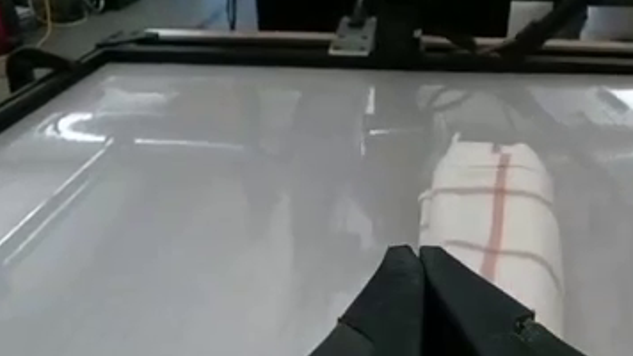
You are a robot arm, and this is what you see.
What distance separates pixel (x=57, y=11) from the camera? Round it.

approx. 379cm

What distance separates pixel (x=120, y=70) from the camera? Round it.

approx. 76cm

What distance separates pixel (x=216, y=301) from the camera? Round it.

approx. 34cm

What distance separates pixel (x=614, y=50) from the camera? Round it.

approx. 73cm

What distance separates pixel (x=141, y=212) from the camera? Round it.

approx. 44cm

What distance separates pixel (x=578, y=276) from the camera? Round it.

approx. 34cm

Pixel (x=57, y=11) is how far from pixel (x=120, y=70)? Round it.

approx. 346cm

